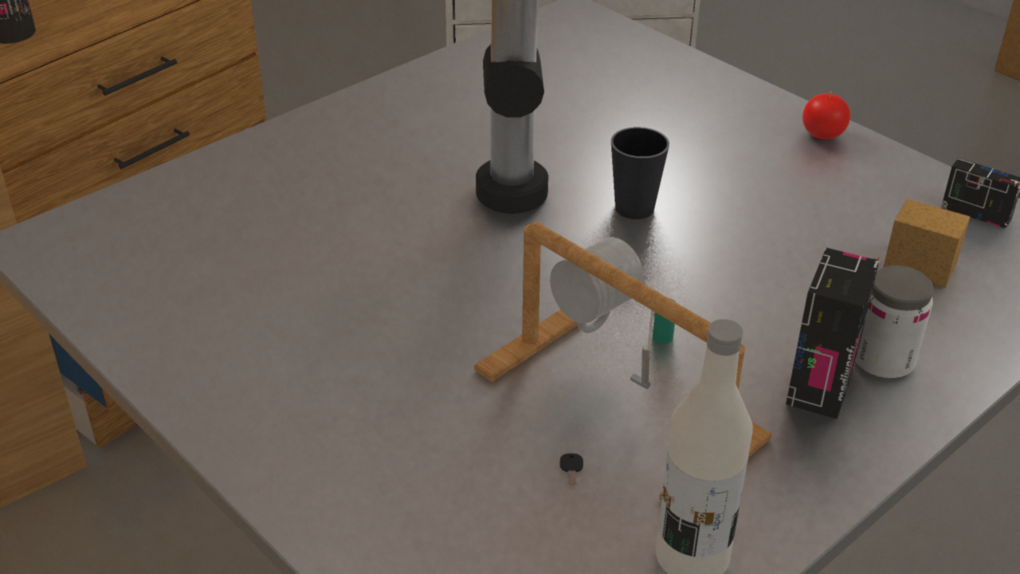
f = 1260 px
The offset in depth of the point at (x=390, y=265) relative to the box @ (x=831, y=332) is 0.29 m.
In camera coordinates, the bottle @ (x=706, y=463) has a depth of 1.16 m.
The direct distance between the hex key @ (x=645, y=370) and the bottle @ (x=706, y=463) works out to 0.25 m.
distance from the point at (x=508, y=127) to the point at (x=605, y=231) is roughly 0.20 m
